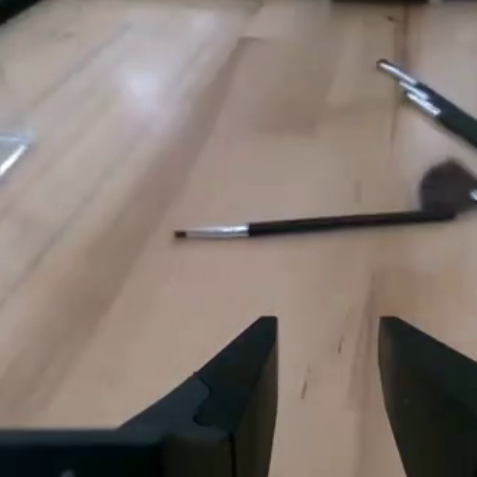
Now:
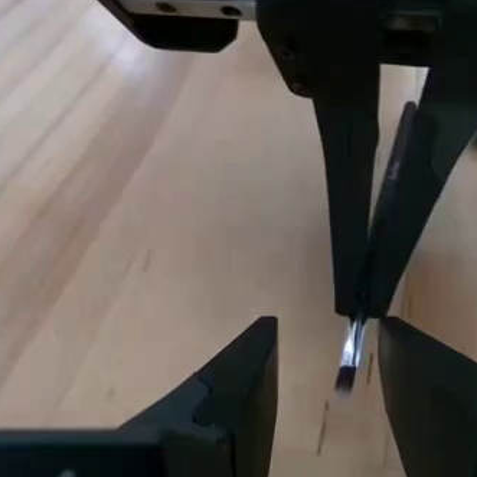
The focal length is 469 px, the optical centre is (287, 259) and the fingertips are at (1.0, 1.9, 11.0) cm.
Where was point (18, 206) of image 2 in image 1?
[80, 239]
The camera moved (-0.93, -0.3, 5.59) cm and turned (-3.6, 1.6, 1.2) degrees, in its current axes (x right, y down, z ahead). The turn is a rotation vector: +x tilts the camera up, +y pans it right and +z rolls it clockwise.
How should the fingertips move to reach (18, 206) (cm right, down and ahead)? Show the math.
In image 1: (80, 239)
Lens distortion: small
Without the rotation = (80, 239) rotated by (3.6, -1.6, -1.2) degrees = (62, 213)
Disparity in x = 62 - 18 = 44 px
Pixels from centre = 62 - 287 = -225 px
Depth = (focal length × move right - pixels from centre × move ahead) / disparity = (469 × (-0.93) - (-225) × 5.59) / 44 = (-436.17 - (-1257.75)) / 44 = 821.58 / 44 = 18.7 cm
Right of the camera ≈ -10.9 cm
Down from the camera ≈ -2.1 cm
From the fingertips = (right, down, depth) - fingertips = (-10.9, -2.1, 18.7) - (1.0, 1.9, 11.0) = (-11.9, -4.0, 7.7) cm
Between the fingers? no
